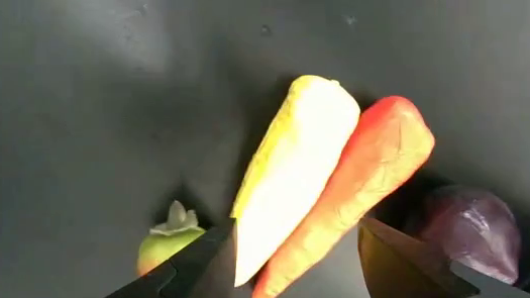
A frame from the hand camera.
Q1. After exchanging the two side halves of this picture, would the left half contain the purple onion?
A1. yes

Q2. To drag the carrot away from the purple onion, should I pull it rightward in the picture?
A2. no

Q3. Counting pixel columns from the left edge, does the carrot come after the middle column?
A3. yes

Q4. If a loop walks image rows from top to bottom, which of the corn cob or the purple onion does it hit last?
A4. the purple onion

